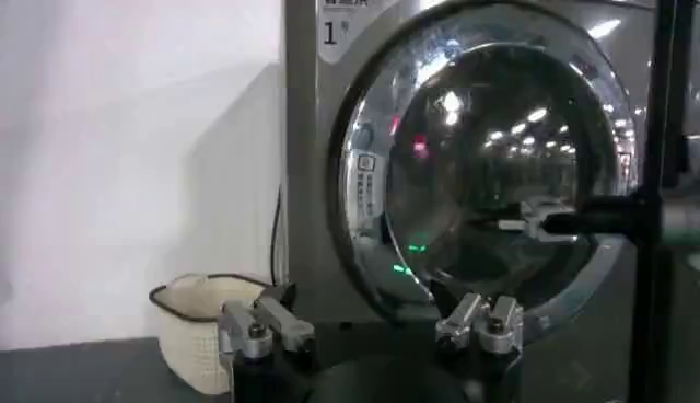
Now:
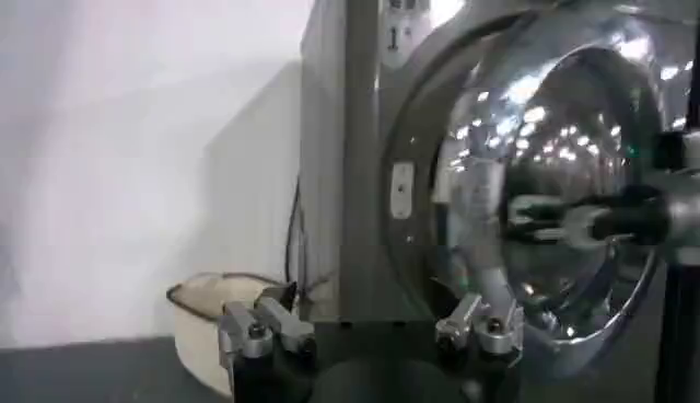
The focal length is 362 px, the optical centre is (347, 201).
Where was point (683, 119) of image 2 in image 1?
[644, 109]
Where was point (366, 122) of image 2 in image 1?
[308, 119]
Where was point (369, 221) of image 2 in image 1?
[315, 219]
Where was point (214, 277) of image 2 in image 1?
[200, 278]
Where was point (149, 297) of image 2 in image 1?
[136, 298]
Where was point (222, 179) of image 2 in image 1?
[206, 181]
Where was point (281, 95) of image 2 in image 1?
[263, 97]
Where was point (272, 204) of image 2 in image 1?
[256, 205]
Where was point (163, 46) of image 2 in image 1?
[146, 52]
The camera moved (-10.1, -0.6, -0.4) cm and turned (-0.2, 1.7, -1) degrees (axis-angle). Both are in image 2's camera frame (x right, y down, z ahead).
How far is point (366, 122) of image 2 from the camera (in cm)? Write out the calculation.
Same point in image 1: (308, 119)
Lens distortion: small
Without the rotation = (308, 119) rotated by (0.2, -1.7, 1) degrees = (299, 117)
Disparity in x = 299 - 366 = -67 px
Pixels from centre = 299 - 347 = -48 px
Depth = (focal length * move right - pixels from centre * move ahead) / disparity = (362 * (-10.1) - (-48) * (-0.4)) / (-67) = (-3656.2 - 19.2) / (-67) = -3675.4 / (-67) = 54.9 cm
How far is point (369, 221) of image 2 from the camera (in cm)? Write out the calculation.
Same point in image 1: (315, 219)
Lens distortion: small
Without the rotation = (315, 219) rotated by (0.2, -1.7, 1) degrees = (304, 217)
Disparity in x = 304 - 369 = -65 px
Pixels from centre = 304 - 347 = -43 px
Depth = (focal length * move right - pixels from centre * move ahead) / disparity = (362 * (-10.1) - (-43) * (-0.4)) / (-65) = (-3656.2 - 17.2) / (-65) = -3673.4 / (-65) = 56.5 cm
